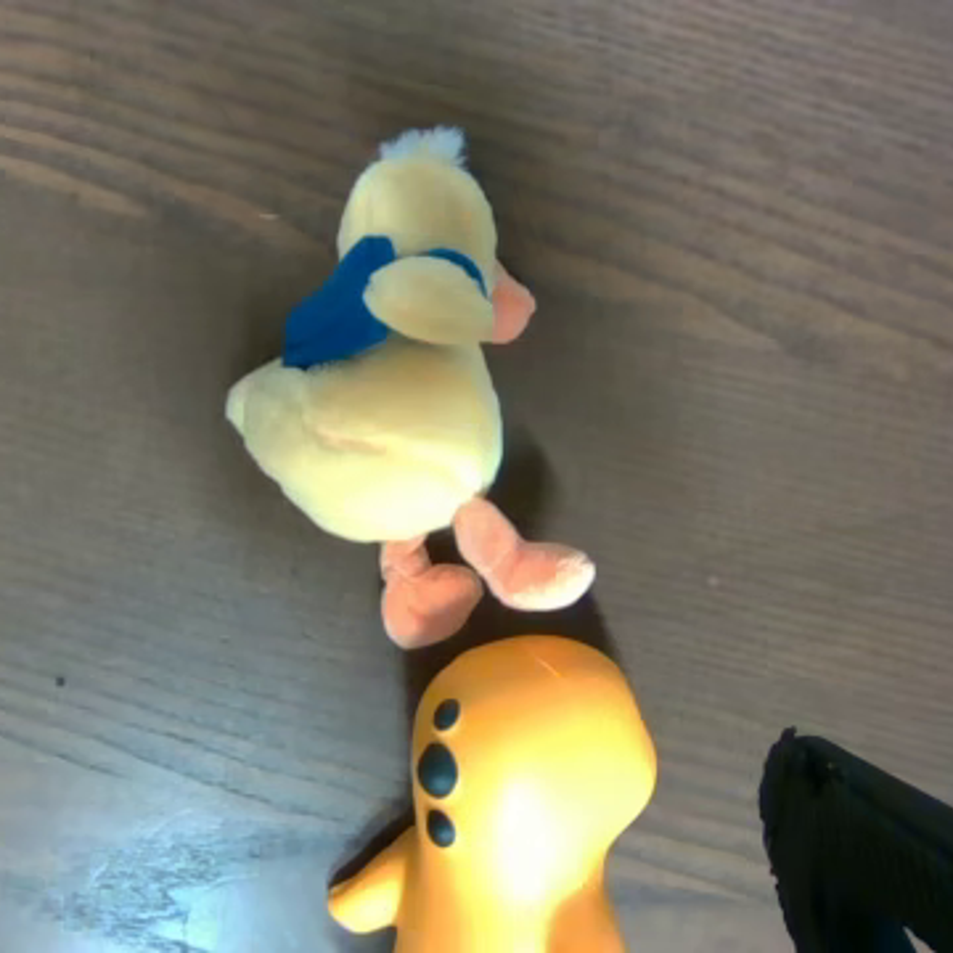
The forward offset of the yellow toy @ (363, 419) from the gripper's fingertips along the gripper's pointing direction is 14cm.
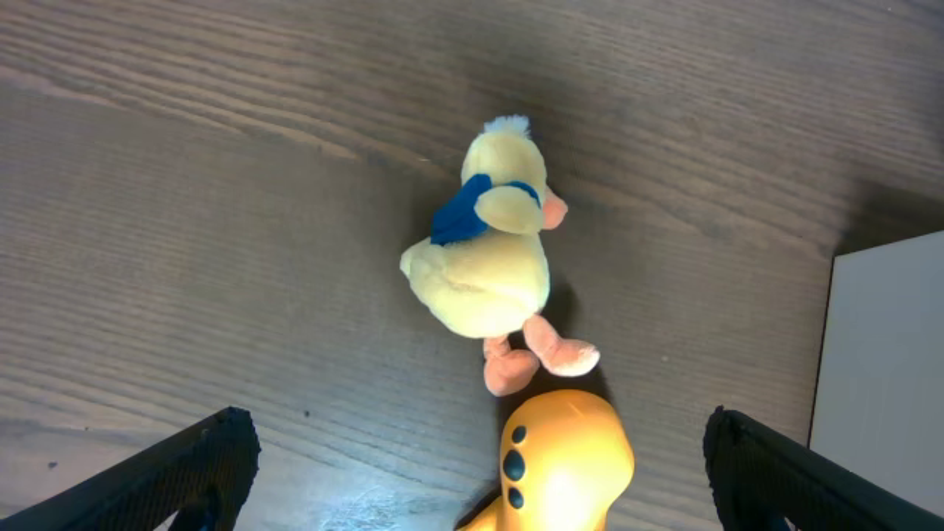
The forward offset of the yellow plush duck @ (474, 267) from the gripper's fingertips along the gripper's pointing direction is 14cm.
